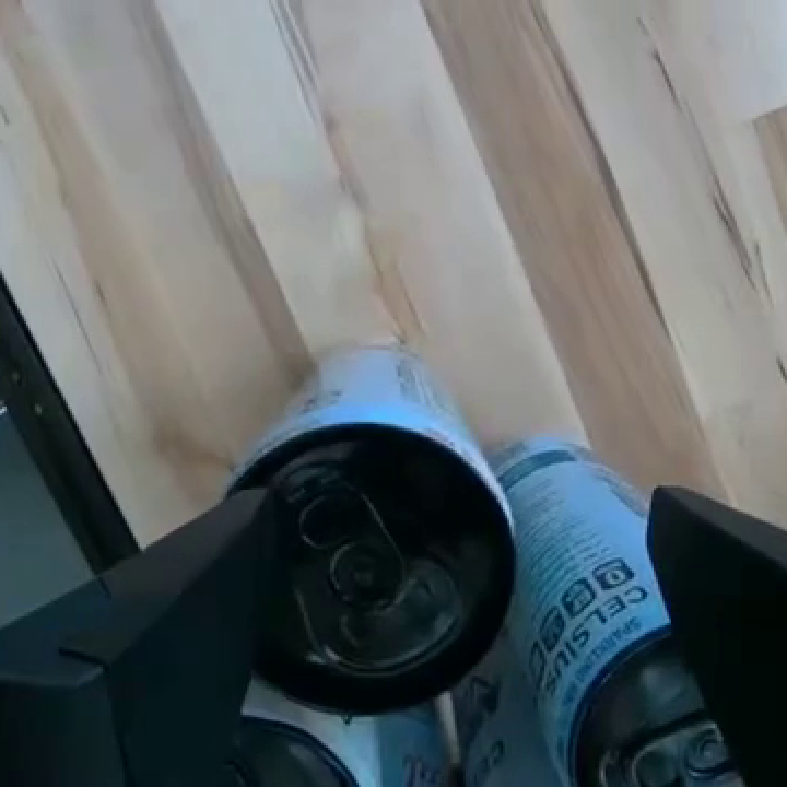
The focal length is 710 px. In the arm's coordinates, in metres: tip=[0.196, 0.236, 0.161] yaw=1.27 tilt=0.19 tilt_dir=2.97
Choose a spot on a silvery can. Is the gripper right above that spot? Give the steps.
Silvery can: at (580, 602)
Spot straight below the gripper: (467, 488)
Gap right in the image ≈ 0.028 m
Gap up in the image ≈ -0.037 m
Image right, in the arm's axes = (cos(yaw), sin(yaw)) = (cos(1.27), sin(1.27)) = (0.296, 0.955)
Image up, in the arm's axes = (-sin(yaw), cos(yaw)) = (-0.955, 0.296)
Move = gap right × image right + gap up × image up = 0.028 × (0.296, 0.955) + (-0.037) × (-0.955, 0.296) = (0.044, 0.016) m
Target = tip + move = (0.196, 0.236) + (0.044, 0.016) = (0.240, 0.252) m
Distance to move = √(0.044² + 0.016²) = 0.047 m
Lined up (within 0.02 m)? 0.047 ≥ 0.02, so no
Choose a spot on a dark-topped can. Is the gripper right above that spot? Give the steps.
Dark-topped can: at (381, 545)
Spot straight below the gripper: (467, 488)
Gap right in the image ≈ -0.014 m
Gap up in the image ≈ -0.011 m
Image right, in the arm's axes = (cos(yaw), sin(yaw)) = (cos(1.27), sin(1.27)) = (0.296, 0.955)
Image up, in the arm's axes = (-sin(yaw), cos(yaw)) = (-0.955, 0.296)
Move = gap right × image right + gap up × image up = -0.014 × (0.296, 0.955) + (-0.011) × (-0.955, 0.296) = (0.006, -0.017) m
Target = tip + move = (0.196, 0.236) + (0.006, -0.017) = (0.202, 0.219) m
Distance to move = √(0.006² + (-0.017)²) = 0.018 m
Lined up (within 0.02 m)? 0.018 < 0.02, so yes
